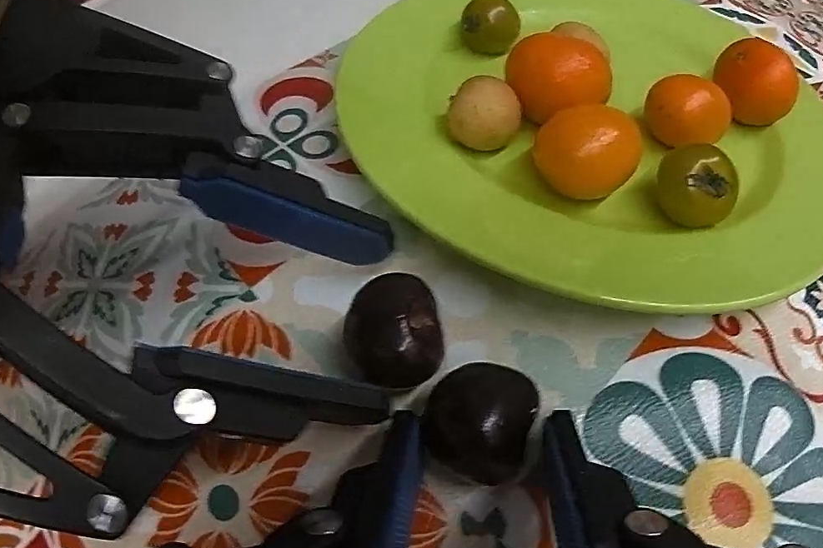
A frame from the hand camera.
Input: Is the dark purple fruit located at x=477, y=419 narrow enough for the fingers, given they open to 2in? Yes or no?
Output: Yes.
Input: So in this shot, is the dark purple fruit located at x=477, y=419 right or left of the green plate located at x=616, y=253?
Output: Left.
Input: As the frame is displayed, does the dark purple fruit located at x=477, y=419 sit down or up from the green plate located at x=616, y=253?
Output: Down.
